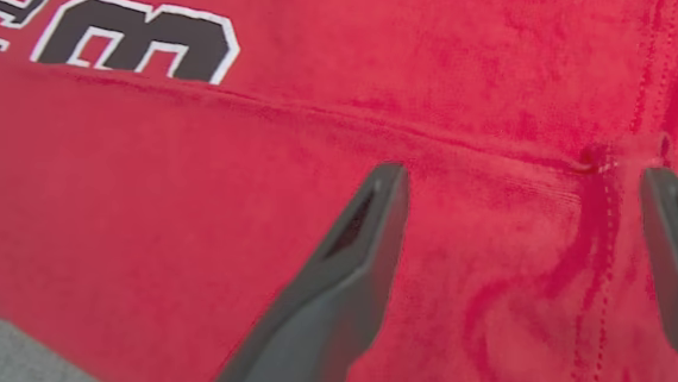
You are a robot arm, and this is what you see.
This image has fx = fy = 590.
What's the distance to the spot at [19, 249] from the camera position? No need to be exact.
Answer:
0.20 m
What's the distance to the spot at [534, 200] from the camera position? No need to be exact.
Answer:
0.14 m
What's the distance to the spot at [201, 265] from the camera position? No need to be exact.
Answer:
0.17 m
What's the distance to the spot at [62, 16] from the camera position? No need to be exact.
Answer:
0.24 m
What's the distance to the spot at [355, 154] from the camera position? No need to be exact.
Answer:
0.16 m
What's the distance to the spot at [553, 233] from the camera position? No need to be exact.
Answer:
0.13 m
